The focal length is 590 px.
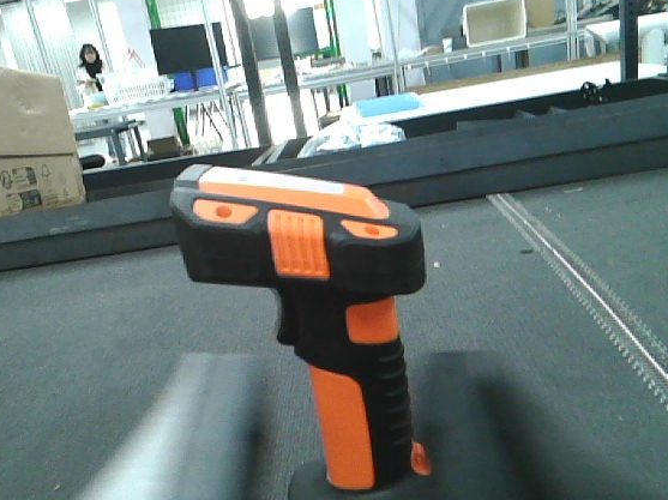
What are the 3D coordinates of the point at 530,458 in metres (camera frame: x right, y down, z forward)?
(0.027, 0.029, 0.083)

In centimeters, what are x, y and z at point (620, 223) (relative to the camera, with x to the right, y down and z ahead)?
(29.3, -2.7, 60.9)

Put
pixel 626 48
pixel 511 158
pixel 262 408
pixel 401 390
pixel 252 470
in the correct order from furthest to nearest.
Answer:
pixel 626 48 > pixel 511 158 > pixel 262 408 > pixel 252 470 > pixel 401 390

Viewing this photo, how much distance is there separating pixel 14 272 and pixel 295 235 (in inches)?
29.40

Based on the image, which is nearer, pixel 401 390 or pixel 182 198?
pixel 182 198

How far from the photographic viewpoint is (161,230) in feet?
2.704

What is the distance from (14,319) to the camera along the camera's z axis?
26.31 inches

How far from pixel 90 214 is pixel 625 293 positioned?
66.9 cm

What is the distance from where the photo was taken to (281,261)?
23.0 cm

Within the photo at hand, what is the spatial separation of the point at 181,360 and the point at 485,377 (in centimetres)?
25.3

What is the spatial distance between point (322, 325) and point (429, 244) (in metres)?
0.417

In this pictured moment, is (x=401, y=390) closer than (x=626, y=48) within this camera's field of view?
Yes

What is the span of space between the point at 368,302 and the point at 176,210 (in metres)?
0.089

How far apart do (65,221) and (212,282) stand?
2.224 ft

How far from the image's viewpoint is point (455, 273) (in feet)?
1.862

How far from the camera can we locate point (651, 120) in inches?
29.00

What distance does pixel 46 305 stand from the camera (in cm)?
69.2

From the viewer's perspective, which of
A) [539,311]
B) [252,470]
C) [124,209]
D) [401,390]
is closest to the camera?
[401,390]

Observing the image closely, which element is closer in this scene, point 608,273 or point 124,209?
point 608,273

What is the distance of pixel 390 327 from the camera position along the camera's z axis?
26.7 cm

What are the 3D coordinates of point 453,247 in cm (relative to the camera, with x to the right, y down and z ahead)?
(12.7, -0.2, 62.8)

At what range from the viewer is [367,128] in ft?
5.107

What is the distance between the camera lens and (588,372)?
38.8 centimetres
